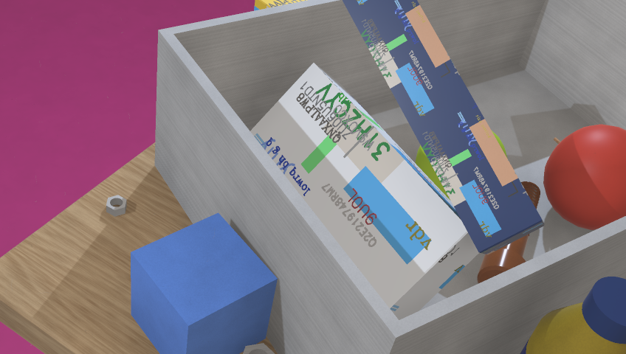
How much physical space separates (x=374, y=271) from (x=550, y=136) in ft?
0.901

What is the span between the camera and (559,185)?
571 millimetres

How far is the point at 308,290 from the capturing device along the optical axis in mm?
424

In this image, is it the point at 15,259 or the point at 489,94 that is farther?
the point at 489,94

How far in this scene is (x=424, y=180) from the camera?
491 mm

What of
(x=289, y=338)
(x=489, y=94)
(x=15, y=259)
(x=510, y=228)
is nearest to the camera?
(x=510, y=228)

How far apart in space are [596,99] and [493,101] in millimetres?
88

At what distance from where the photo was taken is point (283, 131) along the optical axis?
21.82 inches

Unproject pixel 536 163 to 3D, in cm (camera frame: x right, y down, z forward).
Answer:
(18.5, -1.1, 65.3)

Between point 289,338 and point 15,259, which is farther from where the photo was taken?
point 15,259

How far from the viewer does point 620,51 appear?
25.86 inches

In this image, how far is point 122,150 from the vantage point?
168.1 centimetres

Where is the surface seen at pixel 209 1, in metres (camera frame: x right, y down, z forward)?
(-0.283, -0.479, 2.150)

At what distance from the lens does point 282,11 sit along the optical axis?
54.3 cm

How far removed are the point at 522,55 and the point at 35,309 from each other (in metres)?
0.497

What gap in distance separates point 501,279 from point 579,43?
1.201ft

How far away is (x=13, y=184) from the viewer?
5.130 feet

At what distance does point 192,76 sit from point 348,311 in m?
0.179

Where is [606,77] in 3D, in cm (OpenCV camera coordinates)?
(25.2, -8.5, 67.6)

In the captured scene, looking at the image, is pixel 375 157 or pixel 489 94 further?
pixel 489 94

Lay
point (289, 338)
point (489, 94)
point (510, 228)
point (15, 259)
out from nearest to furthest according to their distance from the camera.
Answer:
point (510, 228)
point (289, 338)
point (15, 259)
point (489, 94)

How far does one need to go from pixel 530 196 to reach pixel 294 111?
0.614 ft

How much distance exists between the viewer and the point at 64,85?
180.3cm
